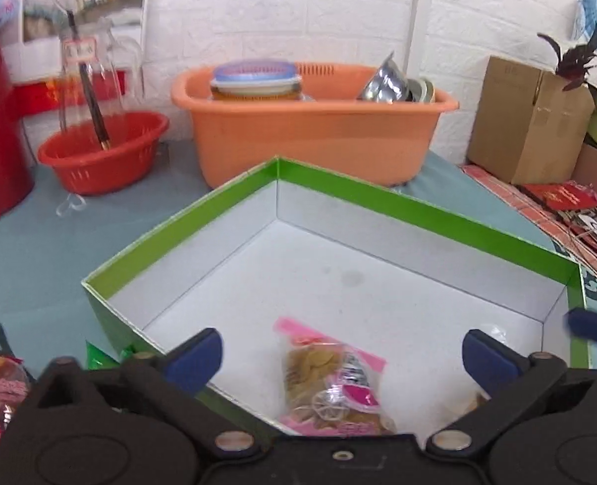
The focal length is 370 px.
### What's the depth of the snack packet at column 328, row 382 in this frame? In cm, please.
Approx. 17.1 centimetres.

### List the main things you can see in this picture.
Shallow box, snack packets, plastic basins, glass jug, cardboard box, gripper

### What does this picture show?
A gripper is held over a table where a shallow white box with a green rim holds a clear and pink packet, with plastic basins and a cardboard box behind it.

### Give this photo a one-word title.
Tabletop

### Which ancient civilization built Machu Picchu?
Machu Picchu was built by the Inca.

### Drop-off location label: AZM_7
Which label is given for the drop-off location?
The drop-off location is labelled AZM_7.

